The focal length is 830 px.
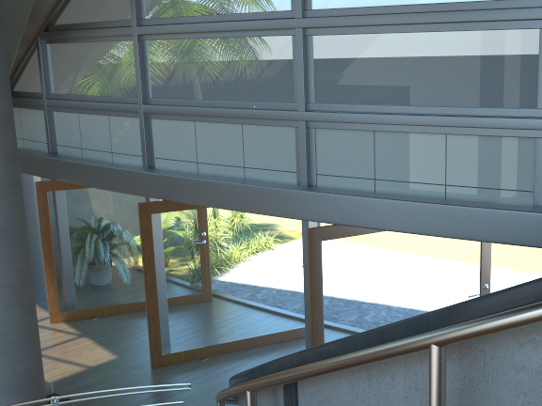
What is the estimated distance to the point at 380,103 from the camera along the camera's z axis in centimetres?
775

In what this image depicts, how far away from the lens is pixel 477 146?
23.6 ft

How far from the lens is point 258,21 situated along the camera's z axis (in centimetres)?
850

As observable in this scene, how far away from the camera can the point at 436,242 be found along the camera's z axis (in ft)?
28.1

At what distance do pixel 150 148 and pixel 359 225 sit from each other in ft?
11.1

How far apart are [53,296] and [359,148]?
565 centimetres

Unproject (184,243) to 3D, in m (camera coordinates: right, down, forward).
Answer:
(-0.99, 0.48, 9.84)

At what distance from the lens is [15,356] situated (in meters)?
5.13

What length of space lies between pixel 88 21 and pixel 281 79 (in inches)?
134

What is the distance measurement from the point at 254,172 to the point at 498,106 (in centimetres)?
288

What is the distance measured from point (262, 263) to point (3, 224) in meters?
5.52

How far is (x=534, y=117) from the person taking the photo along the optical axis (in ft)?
22.4

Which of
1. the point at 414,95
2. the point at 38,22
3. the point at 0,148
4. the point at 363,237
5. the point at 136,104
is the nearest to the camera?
the point at 0,148

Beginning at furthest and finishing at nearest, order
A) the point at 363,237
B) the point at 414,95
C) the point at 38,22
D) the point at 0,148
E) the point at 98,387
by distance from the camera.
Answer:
the point at 38,22
the point at 98,387
the point at 363,237
the point at 414,95
the point at 0,148

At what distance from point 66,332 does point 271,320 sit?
9.49 ft

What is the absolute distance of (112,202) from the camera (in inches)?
464

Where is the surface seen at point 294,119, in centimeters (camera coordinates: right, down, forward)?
(23, -82, 838)

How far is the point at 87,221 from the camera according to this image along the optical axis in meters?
11.7

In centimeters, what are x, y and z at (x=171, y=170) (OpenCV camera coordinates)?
(-115, -37, 991)

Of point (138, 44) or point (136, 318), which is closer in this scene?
point (138, 44)

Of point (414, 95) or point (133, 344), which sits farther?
point (133, 344)

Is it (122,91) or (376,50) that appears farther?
(122,91)

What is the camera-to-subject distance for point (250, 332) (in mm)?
10365
